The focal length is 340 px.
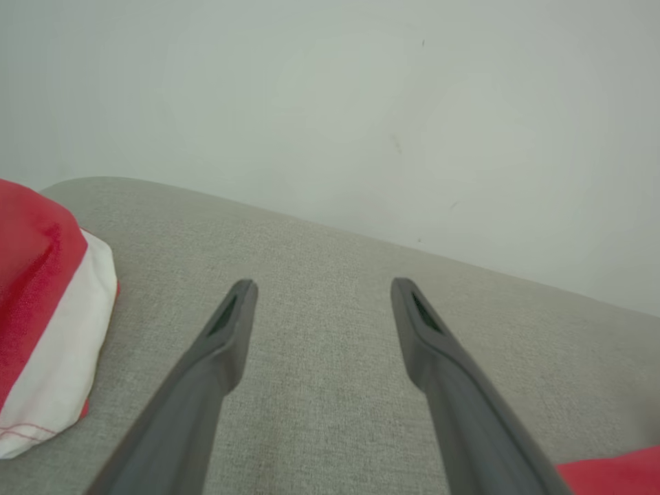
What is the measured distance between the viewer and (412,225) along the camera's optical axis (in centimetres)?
70.0

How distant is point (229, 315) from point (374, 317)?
19.6 cm

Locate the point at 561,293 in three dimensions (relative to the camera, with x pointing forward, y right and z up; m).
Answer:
(0.447, 0.300, -0.060)

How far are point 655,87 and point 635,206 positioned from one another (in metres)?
0.238

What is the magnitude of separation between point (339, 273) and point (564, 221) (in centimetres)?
62.6

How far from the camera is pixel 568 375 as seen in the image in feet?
0.935

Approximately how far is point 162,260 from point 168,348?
0.294ft

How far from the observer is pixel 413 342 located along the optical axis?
0.079 metres

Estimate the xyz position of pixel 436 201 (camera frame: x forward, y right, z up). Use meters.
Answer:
(0.674, 0.209, 0.091)

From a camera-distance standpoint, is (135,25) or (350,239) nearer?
(350,239)

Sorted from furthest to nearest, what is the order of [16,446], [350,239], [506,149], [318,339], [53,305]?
[506,149] → [350,239] → [318,339] → [53,305] → [16,446]

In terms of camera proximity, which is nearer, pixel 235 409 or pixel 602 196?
pixel 235 409

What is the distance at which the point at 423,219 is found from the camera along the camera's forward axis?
695 millimetres

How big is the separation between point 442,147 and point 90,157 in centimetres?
65.1

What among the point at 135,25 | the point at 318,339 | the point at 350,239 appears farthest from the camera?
the point at 135,25

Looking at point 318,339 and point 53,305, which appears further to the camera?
point 318,339

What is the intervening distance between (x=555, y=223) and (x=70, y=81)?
951 mm

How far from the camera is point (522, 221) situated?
0.708 m

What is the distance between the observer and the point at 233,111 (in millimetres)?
566

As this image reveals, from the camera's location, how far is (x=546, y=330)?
338 millimetres

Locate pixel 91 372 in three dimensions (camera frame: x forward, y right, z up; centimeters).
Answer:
(15.8, -11.7, -6.2)

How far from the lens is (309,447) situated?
6.71 inches

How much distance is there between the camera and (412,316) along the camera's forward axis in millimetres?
84
